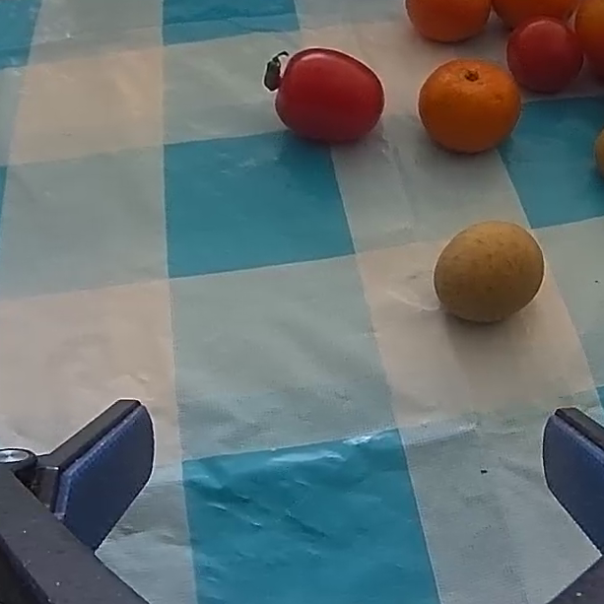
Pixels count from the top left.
Prompt: Which direction would be a mistaken instruction for sliding from the red tomato seen at (330, 97) over to the lone tan round fruit seen at (489, 271) in this image, left or right?
Response: left

Prompt: From the camera's view, which side of the lone tan round fruit seen at (489, 271) should I push, left or right, to slide it away from the red tomato seen at (330, 97)?
Response: left

